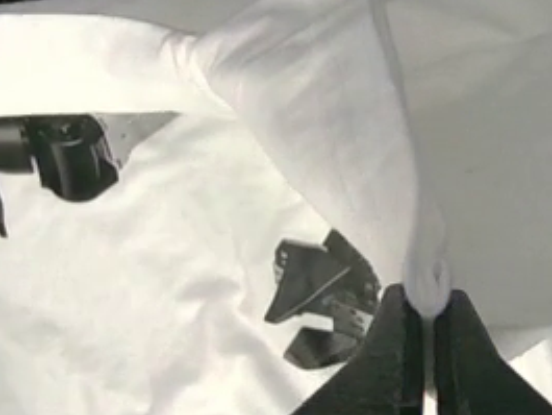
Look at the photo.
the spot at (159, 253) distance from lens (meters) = 0.46
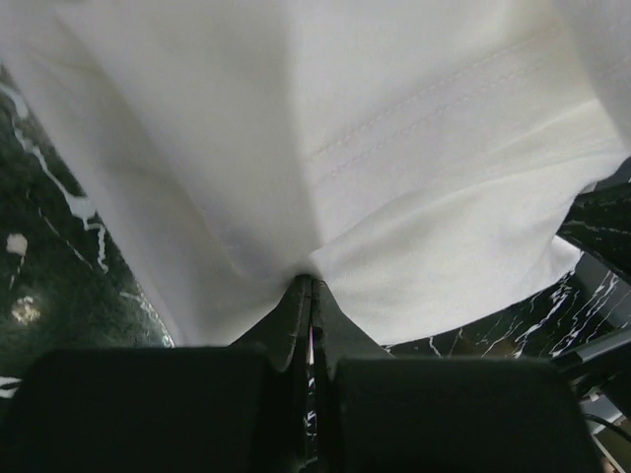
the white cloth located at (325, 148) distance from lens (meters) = 0.12
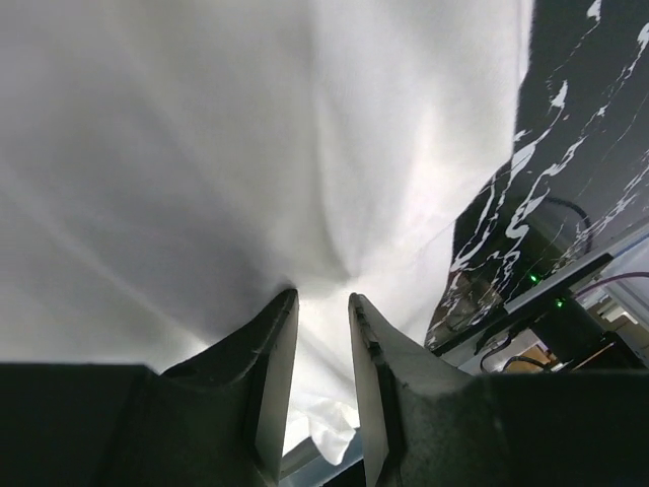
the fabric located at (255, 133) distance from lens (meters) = 0.09
